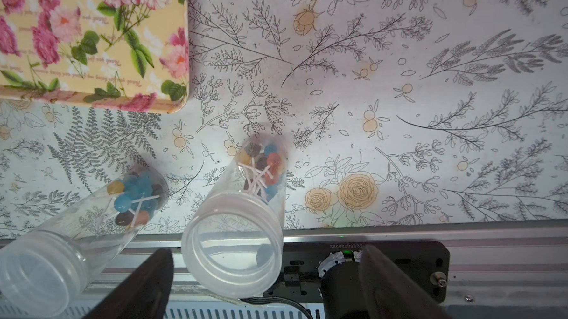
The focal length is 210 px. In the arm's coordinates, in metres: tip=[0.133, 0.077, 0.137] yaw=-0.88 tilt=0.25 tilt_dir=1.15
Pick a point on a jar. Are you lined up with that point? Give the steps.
Jar: pixel (243, 213)
Going straight down, the gripper lands at: (271, 227)
Offset right in the image: about -0.016 m
Offset up in the image: about 0.006 m
Image right, in the arm's axes = (cos(yaw), sin(yaw)) = (cos(-0.88), sin(-0.88)) = (0.637, -0.771)
Image up, in the arm's axes = (-sin(yaw), cos(yaw)) = (0.771, 0.637)
Move = offset right * image right + offset up * image up = -0.016 * (0.637, -0.771) + 0.006 * (0.771, 0.637) = (-0.006, 0.016) m
New position = tip + move = (0.133, 0.077) + (-0.006, 0.016) = (0.127, 0.093) m
Distance to move = sqrt((-0.006)^2 + 0.016^2) = 0.017 m
Lined up (within 0.02 m)? 0.017 < 0.02, so yes
